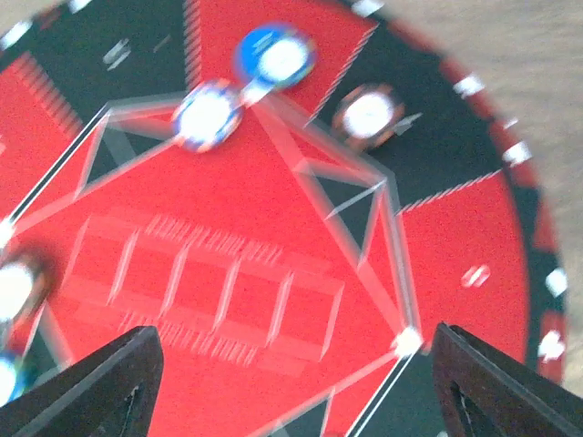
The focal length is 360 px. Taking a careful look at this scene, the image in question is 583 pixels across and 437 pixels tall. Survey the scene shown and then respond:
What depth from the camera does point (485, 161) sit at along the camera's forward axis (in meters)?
0.25

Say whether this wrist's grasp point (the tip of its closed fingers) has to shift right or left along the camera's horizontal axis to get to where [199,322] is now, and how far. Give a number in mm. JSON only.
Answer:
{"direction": "left", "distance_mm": 62}

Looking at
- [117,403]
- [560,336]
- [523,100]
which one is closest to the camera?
[117,403]

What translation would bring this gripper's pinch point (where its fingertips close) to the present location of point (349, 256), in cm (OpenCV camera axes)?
(3.9, -0.9, 14.6)

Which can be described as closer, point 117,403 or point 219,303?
point 117,403

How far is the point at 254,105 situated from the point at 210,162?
0.171 feet

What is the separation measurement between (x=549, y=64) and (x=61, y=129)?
360mm

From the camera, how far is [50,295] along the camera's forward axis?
241mm

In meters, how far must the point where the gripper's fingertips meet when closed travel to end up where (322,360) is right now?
0.15

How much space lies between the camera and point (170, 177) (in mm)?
250

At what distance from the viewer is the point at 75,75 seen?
0.26 meters

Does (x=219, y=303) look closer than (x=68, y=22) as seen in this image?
Yes

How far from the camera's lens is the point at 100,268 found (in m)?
0.24

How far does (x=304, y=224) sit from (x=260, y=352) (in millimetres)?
90

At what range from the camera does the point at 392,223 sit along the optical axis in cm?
24.3

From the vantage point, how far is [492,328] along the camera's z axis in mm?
234

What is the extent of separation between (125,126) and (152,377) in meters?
0.21

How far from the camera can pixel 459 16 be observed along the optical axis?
26.3cm

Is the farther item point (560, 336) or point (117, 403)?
point (560, 336)

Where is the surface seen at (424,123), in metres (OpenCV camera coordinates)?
(0.096, -0.068, 0.252)

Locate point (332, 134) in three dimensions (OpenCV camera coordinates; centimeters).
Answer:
(3.1, -6.0, 25.2)

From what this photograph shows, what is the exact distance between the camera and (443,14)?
0.26 meters

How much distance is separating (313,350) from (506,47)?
0.26 m

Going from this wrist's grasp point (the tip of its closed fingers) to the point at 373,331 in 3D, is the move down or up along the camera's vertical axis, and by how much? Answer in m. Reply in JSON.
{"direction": "down", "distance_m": 0.041}

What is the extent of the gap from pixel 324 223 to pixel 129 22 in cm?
21.1

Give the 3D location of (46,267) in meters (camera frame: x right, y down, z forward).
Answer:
(-0.168, 0.034, 0.243)

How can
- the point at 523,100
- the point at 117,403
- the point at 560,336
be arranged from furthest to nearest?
1. the point at 523,100
2. the point at 560,336
3. the point at 117,403
